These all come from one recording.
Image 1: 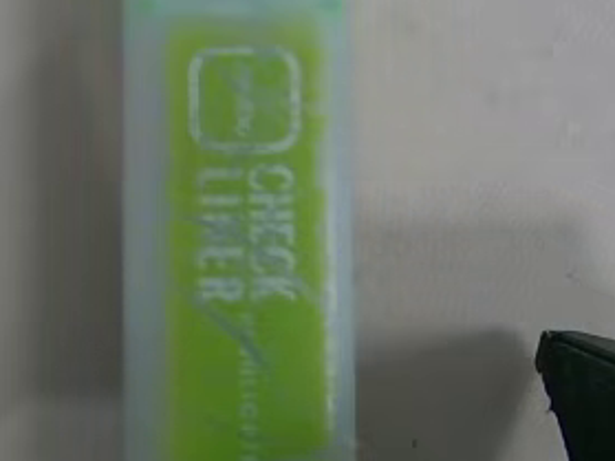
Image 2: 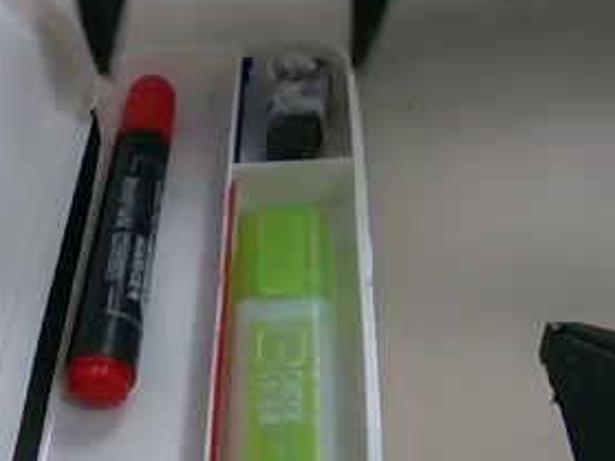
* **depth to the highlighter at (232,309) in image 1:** 8.1 centimeters
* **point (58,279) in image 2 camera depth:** 23.5 centimeters
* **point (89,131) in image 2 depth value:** 27.5 centimeters
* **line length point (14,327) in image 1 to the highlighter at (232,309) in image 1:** 3.3 centimeters
